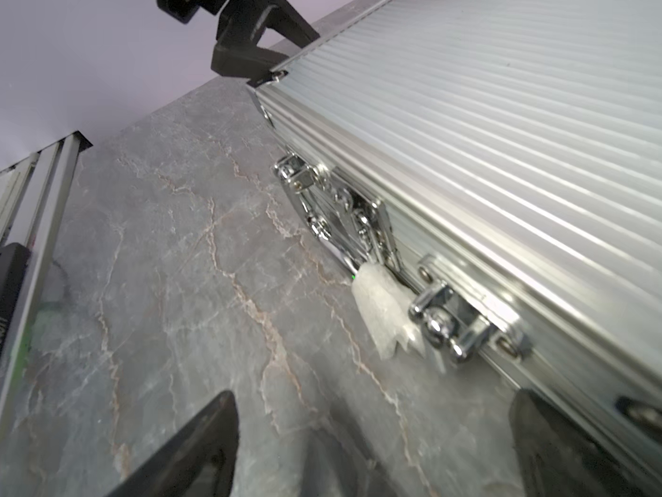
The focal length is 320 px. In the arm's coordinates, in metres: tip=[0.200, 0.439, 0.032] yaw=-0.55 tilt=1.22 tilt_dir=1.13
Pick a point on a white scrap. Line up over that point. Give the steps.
White scrap: pixel (383, 313)
Where the gripper would land: (389, 429)
Offset right in the picture ≈ 0.005 m
Offset up in the picture ≈ 0.029 m
Picture right, in the arm's axes = (cos(yaw), sin(yaw)) = (cos(-0.55), sin(-0.55)) = (0.853, -0.523)
Picture up, in the arm's axes = (-sin(yaw), cos(yaw)) = (0.523, 0.853)
Move = offset right × picture right + offset up × picture up = 0.005 × (0.853, -0.523) + 0.029 × (0.523, 0.853) = (0.019, 0.022) m
Goal = tip + move = (0.200, 0.439) + (0.019, 0.022) = (0.219, 0.461) m
Length of the move = √(0.019² + 0.022²) = 0.029 m
Lined up before moving (within 0.02 m)? 0.029 ≥ 0.02, so no
